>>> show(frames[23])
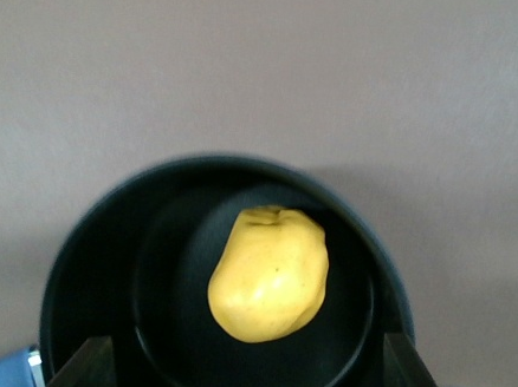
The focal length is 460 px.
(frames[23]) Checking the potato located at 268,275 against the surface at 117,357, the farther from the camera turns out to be the surface at 117,357.
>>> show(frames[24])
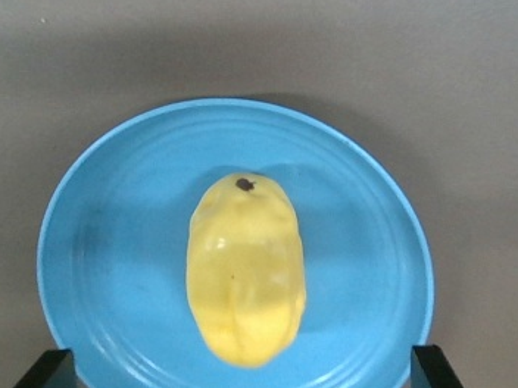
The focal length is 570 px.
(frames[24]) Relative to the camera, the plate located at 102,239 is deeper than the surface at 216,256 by 6.7 centimeters.
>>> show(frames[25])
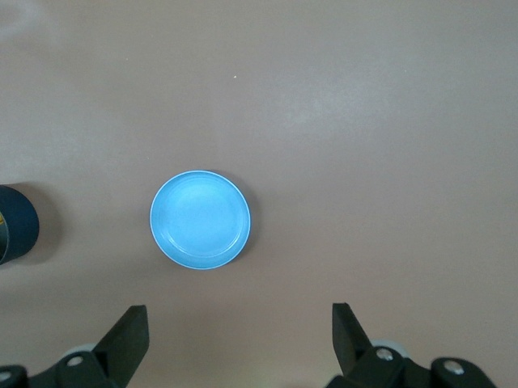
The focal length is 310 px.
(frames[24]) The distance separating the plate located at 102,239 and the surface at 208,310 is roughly 8.8 centimeters.
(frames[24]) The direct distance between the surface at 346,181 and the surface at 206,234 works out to 7.6 centimeters.
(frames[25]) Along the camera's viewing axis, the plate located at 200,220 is 62.4 centimeters out.
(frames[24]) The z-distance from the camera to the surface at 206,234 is 23.4 centimeters.
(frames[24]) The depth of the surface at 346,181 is 27.1 centimeters.
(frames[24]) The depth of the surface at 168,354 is 32.3 centimeters.
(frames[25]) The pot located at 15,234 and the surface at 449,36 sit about 88.0 centimeters from each other.
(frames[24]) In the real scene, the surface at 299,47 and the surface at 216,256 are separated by 10.5 centimeters, point to point.
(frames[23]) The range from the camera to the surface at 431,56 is 26.7 centimeters.
